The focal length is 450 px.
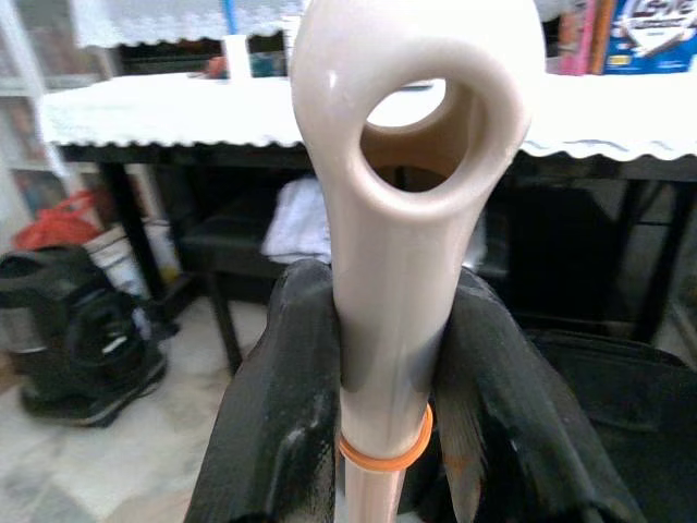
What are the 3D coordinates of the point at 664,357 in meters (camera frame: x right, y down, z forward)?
(0.609, 0.192, 0.863)

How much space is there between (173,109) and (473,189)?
93.0cm

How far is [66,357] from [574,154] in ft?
3.477

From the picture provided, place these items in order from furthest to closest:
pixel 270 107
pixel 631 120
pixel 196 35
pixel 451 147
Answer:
pixel 196 35 > pixel 270 107 > pixel 631 120 > pixel 451 147

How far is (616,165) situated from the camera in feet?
2.270

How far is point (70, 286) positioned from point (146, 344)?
0.236 metres

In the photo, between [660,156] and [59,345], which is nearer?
[660,156]

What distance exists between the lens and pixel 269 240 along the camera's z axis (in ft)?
2.736

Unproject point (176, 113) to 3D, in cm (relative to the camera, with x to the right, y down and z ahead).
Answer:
(-34.9, -28.9, 86.8)

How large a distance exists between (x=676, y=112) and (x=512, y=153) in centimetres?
75.4

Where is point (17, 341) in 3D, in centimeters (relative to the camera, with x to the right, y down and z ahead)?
(-73.5, 17.8, 95.9)

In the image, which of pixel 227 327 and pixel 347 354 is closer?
pixel 347 354

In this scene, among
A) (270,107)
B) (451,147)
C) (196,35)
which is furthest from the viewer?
(196,35)

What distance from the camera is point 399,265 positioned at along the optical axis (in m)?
0.065

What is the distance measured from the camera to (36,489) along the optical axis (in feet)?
3.006

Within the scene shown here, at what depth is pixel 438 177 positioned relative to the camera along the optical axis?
0.237 feet

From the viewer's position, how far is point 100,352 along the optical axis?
97.3 cm

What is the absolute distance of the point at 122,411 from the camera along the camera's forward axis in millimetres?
1074

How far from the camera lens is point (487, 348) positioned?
0.223 ft

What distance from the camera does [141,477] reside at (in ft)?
3.020

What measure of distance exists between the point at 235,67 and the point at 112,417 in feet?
2.763

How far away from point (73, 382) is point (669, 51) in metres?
1.278

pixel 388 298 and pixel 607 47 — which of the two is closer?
pixel 388 298
